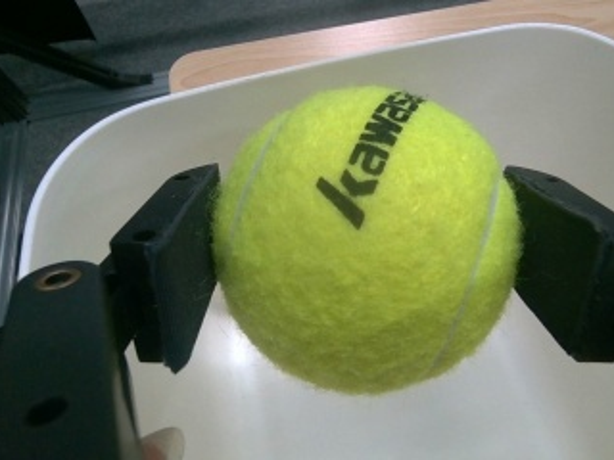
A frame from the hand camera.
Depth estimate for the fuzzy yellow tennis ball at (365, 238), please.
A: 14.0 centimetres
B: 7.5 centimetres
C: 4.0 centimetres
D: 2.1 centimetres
B: 7.5 centimetres
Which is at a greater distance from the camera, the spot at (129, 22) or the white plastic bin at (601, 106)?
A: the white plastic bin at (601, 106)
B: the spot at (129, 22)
B: the spot at (129, 22)
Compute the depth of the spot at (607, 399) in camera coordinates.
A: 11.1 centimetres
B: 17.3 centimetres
B: 17.3 centimetres
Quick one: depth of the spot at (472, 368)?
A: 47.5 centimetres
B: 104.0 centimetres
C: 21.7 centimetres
C: 21.7 centimetres
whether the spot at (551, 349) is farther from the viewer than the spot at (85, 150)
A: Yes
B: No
A: Yes
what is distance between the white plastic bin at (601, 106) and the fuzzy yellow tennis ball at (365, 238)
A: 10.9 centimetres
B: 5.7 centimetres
A: 10.9 centimetres
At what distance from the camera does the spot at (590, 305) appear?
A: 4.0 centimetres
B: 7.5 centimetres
B: 7.5 centimetres
